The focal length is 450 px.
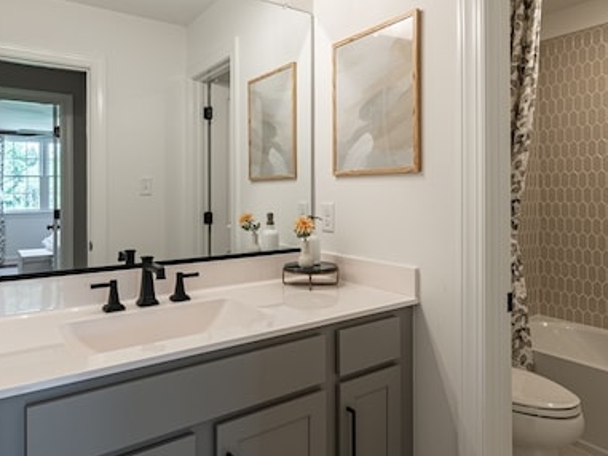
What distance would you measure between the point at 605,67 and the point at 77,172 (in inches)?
118

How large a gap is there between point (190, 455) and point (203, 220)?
2.99ft

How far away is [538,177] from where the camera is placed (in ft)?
10.4

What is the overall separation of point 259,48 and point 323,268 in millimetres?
977

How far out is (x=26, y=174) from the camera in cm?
144

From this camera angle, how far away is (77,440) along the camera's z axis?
0.98m

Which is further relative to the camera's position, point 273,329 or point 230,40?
point 230,40

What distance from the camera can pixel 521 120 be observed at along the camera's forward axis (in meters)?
2.12

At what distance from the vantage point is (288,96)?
2009 millimetres

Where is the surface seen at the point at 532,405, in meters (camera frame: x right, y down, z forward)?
(0.89, 0.69, 1.84)

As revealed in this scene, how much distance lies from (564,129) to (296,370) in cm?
264

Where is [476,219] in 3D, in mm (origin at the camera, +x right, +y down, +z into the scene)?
(523, -30, 1384)

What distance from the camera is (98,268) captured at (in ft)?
4.96

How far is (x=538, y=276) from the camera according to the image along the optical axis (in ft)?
10.5

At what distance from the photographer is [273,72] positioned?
198cm

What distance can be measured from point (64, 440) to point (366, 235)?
3.88ft

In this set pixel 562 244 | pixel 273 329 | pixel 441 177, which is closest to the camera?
pixel 273 329

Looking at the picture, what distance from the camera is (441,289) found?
1516 millimetres

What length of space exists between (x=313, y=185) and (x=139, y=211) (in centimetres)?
76

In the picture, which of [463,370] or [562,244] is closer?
[463,370]

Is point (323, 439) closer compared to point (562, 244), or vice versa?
point (323, 439)

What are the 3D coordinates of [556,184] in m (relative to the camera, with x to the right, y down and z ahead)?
(1.69, -0.30, 3.06)

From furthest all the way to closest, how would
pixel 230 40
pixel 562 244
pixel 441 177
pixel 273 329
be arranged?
pixel 562 244
pixel 230 40
pixel 441 177
pixel 273 329
